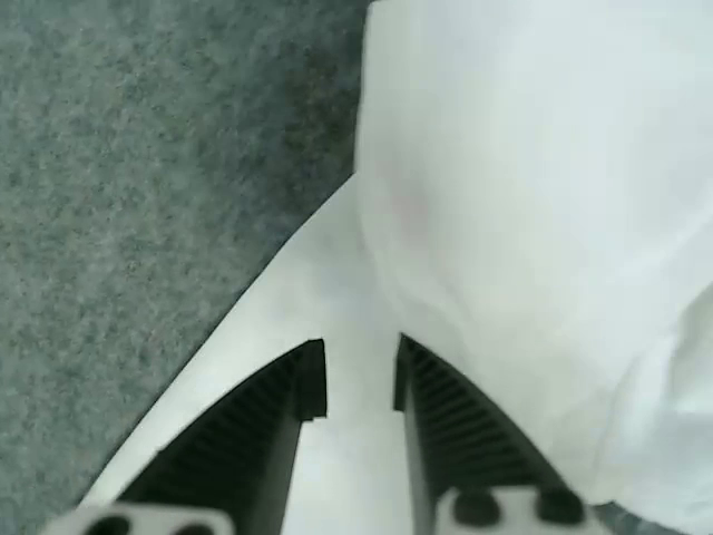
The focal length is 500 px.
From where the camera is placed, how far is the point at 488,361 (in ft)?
0.560

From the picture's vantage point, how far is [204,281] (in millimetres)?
185

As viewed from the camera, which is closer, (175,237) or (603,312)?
(603,312)

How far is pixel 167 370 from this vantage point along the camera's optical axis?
0.631ft

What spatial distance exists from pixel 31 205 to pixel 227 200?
0.259ft

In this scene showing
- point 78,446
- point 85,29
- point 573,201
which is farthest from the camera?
point 78,446

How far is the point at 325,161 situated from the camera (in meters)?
0.173

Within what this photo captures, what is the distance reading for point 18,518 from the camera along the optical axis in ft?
0.697

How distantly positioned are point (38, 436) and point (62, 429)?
0.041 feet

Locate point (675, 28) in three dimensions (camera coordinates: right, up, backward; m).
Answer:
(0.097, 0.072, -0.152)

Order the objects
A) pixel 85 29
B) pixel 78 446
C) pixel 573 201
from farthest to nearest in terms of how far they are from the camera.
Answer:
pixel 78 446 > pixel 85 29 > pixel 573 201

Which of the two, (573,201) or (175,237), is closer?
(573,201)

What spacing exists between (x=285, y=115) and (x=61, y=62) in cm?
8.7

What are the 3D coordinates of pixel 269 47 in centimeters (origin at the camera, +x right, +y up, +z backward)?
(-2.9, 7.5, -17.2)

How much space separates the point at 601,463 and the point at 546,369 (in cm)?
3.5

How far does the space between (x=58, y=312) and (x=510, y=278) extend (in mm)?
170

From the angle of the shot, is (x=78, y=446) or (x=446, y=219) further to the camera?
(x=78, y=446)

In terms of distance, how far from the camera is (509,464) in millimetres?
86

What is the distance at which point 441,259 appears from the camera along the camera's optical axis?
17.0cm

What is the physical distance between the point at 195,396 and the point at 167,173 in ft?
0.275

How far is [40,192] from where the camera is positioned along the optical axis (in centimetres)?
19.2

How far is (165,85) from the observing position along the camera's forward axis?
0.179 m

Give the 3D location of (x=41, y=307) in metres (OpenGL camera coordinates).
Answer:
(-0.122, -0.016, -0.198)
